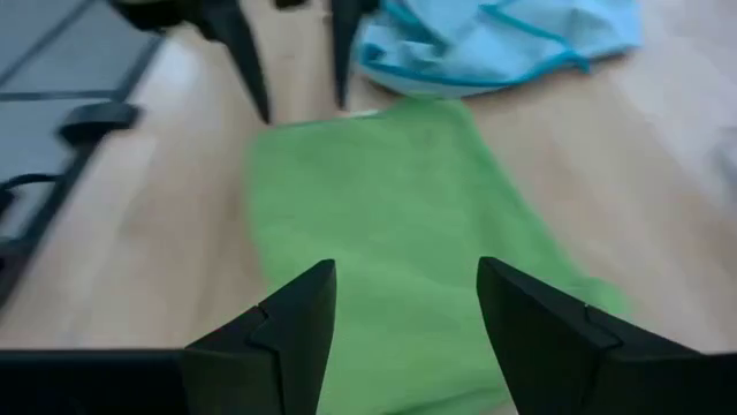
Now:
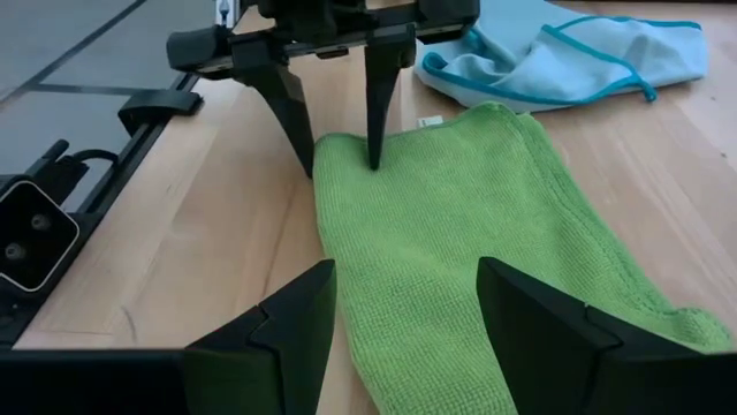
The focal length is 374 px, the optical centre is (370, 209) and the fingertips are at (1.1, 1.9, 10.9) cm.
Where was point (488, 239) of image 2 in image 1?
[421, 231]
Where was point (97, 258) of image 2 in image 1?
[35, 287]
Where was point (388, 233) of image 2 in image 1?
[322, 233]
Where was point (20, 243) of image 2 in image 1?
out of view
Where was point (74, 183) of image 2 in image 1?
[1, 214]
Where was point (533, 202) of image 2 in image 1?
[463, 190]
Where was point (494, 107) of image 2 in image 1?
[428, 96]
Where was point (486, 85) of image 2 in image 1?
[423, 73]
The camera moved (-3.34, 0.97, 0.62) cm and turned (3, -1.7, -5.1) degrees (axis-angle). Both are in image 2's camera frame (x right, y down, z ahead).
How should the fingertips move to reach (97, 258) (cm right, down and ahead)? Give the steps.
Match in image 1: (35, 287)
Lens distortion: small
With the camera's turn undone = (35, 287) rotated by (-3, 1.7, 5.1) degrees = (45, 276)
Shift in x = 45 - 97 = -52 px
Pixels from centre = 45 - 370 = -325 px
Depth = (focal length * move right - pixels from centre * move ahead) / shift = (374 * (-3.34) - (-325) * 0.62) / (-52) = (-1249.16 - (-201.5)) / (-52) = -1047.66 / (-52) = 20.1 cm
Right of the camera ~ -14.9 cm
Down from the camera ~ 2.7 cm
Offset = (right, down, depth) - fingertips = (-14.9, 2.7, 20.1) - (1.1, 1.9, 10.9) = (-16.0, 0.8, 9.2) cm
Between the fingers? no
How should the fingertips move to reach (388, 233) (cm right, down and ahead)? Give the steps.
Match in image 1: (322, 233)
Lens distortion: small
With the camera's turn undone = (322, 233) rotated by (-3, 1.7, 5.1) degrees = (330, 249)
Shift in x = 330 - 388 = -58 px
Pixels from centre = 330 - 370 = -40 px
Depth = (focal length * move right - pixels from centre * move ahead) / shift = (374 * (-3.34) - (-40) * 0.62) / (-58) = (-1249.16 - (-24.8)) / (-58) = -1224.36 / (-58) = 21.1 cm
Right of the camera = (x - centre x) * depth / focal length = (388 - 370) * 21.1 / 374 = 1.0 cm
Down from the camera = (y - centre y) * depth / focal length = (233 - 209) * 21.1 / 374 = 1.4 cm
Offset = (right, down, depth) - fingertips = (1.0, 1.4, 21.1) - (1.1, 1.9, 10.9) = (-0.1, -0.5, 10.2) cm
Between the fingers? no
